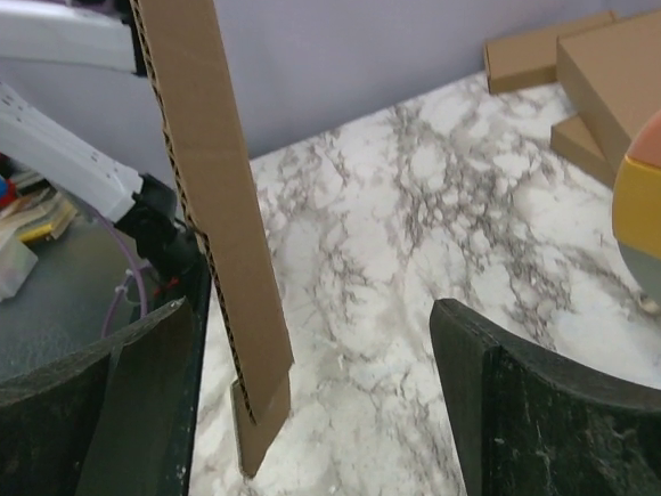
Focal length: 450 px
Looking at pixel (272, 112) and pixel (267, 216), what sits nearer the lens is pixel (267, 216).
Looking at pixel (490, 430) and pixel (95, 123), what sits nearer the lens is pixel (490, 430).
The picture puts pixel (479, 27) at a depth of 30.8in.
